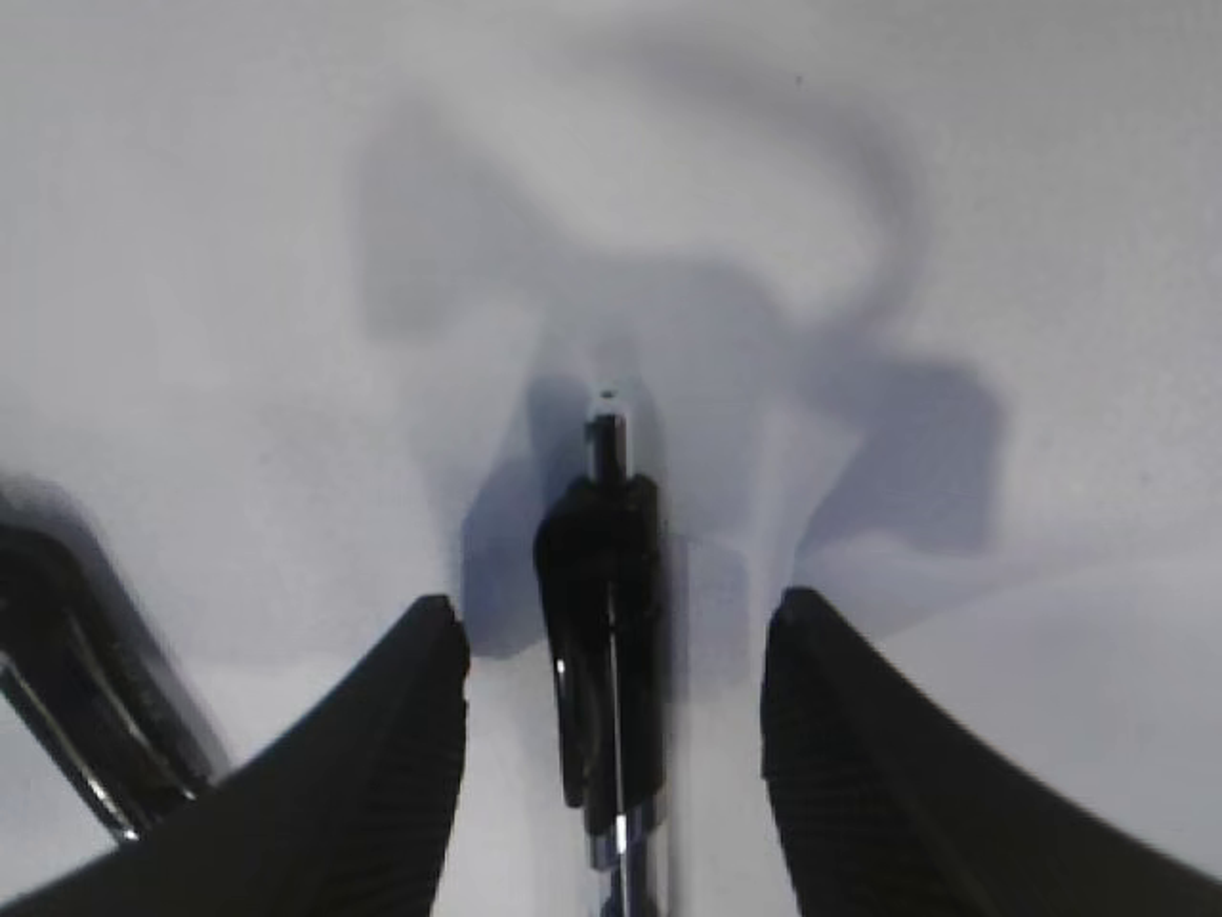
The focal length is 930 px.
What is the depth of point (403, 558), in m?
0.126
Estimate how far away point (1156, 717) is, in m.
0.129
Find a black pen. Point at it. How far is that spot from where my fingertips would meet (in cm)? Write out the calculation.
Where the fingertips would meet: at (605, 618), depth: about 12.1 cm
Black pen: at (600, 535), depth: about 11.5 cm
Ahead = object depth - fingertip depth = 11.5 - 12.1 = -0.6 cm
Right of the fingertips: about -0.1 cm
Down from the fingertips: about -1.1 cm
Total distance = sqrt(ahead^2 + right^2 + down^2) = sqrt((-0.6)^2 + (-0.1)^2 + (-1.1)^2) = 1.3 cm
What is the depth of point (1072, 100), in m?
0.104
